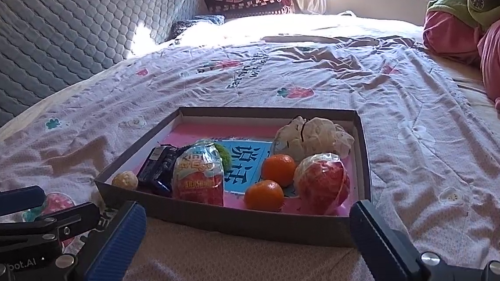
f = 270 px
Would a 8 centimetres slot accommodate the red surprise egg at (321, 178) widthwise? Yes.
